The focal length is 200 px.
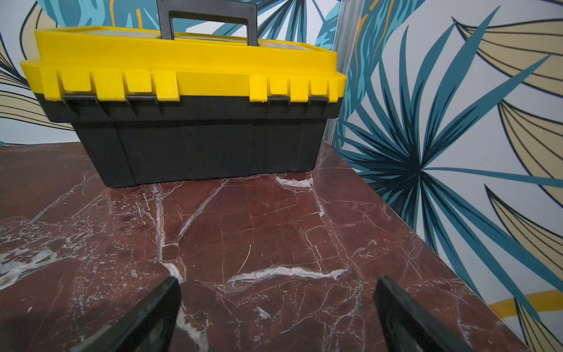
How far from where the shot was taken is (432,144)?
29.4 centimetres

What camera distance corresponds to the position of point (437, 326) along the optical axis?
0.063 metres

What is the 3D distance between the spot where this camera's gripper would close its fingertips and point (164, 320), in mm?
47

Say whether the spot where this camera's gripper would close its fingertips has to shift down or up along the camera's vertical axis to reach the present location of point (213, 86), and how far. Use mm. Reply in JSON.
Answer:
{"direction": "up", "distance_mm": 144}

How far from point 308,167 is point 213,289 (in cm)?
23.2

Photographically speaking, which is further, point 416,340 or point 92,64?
point 92,64

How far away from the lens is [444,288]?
214 mm

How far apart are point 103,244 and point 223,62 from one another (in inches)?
9.27

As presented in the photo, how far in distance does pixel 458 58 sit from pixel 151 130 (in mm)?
399

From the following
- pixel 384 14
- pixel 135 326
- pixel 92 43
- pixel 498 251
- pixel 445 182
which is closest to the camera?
pixel 135 326

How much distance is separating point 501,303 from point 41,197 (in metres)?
0.604

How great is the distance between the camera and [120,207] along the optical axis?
26.6cm

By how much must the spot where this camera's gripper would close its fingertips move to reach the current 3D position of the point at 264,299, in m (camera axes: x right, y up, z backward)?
(-0.011, -0.064, -0.097)

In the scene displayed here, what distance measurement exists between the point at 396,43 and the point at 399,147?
0.538ft

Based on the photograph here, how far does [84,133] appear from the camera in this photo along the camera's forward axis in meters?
0.234

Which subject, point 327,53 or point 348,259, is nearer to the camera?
point 348,259

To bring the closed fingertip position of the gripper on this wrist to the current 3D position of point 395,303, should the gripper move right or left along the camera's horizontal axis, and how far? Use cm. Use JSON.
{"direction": "right", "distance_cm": 4.8}

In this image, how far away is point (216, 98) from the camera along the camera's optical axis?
0.238 meters

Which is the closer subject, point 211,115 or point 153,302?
point 153,302

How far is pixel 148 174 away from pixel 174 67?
151 mm

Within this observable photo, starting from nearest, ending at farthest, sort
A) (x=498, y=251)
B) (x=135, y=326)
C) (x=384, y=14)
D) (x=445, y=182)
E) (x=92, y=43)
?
1. (x=135, y=326)
2. (x=92, y=43)
3. (x=498, y=251)
4. (x=445, y=182)
5. (x=384, y=14)

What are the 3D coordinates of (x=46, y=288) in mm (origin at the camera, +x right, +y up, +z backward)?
(-213, -101, -183)

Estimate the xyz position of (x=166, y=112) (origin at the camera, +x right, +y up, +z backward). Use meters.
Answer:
(-0.129, 0.065, -0.232)

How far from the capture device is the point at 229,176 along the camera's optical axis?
326 millimetres

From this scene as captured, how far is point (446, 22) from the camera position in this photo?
0.860 ft

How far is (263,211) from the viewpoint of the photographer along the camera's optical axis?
0.919 ft

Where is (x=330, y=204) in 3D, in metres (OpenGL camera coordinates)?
(0.082, -0.046, -0.303)
